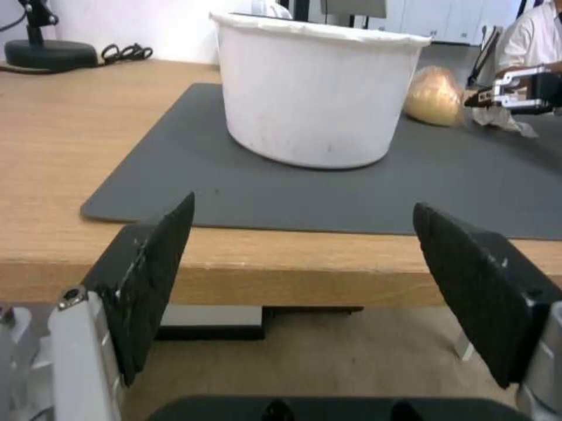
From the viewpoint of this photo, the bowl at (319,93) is 23 centimetres away.
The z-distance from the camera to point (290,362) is 104 centimetres.
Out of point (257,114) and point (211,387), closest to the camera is point (257,114).
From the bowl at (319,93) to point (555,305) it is 19 centimetres.
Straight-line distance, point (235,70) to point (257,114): 3 centimetres.
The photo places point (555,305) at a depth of 7 centimetres.
